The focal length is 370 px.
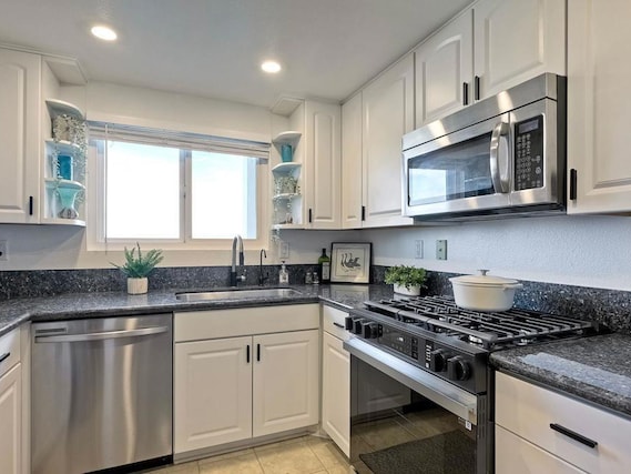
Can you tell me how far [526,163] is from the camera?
51.3 inches

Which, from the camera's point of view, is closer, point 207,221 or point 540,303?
point 540,303

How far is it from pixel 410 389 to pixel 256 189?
1.98 m

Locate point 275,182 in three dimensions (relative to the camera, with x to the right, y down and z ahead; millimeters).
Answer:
(-308, -419, 2872)

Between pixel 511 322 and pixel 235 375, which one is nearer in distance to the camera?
pixel 511 322

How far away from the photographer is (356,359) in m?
1.82

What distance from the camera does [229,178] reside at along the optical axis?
2884 millimetres

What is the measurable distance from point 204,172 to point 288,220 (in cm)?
72

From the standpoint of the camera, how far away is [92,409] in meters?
1.83

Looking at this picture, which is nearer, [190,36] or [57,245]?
[190,36]

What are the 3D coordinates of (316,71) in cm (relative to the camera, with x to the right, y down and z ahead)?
(1, -101, 227)

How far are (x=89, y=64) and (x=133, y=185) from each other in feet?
2.55

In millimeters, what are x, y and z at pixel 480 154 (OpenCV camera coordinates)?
(670, -332, 1501)

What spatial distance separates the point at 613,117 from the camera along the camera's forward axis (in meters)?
1.12

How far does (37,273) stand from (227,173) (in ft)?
4.52

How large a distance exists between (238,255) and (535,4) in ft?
7.21

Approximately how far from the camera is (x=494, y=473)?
1101 millimetres

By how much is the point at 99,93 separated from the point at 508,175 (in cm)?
249

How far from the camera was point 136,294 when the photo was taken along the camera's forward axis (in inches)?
89.9

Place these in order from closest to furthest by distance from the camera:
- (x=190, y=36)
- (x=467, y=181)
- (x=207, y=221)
(x=467, y=181) → (x=190, y=36) → (x=207, y=221)

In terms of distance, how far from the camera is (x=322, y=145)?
272 centimetres

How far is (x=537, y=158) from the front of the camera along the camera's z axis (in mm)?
1269

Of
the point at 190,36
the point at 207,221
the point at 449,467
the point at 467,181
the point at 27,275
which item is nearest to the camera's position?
the point at 449,467
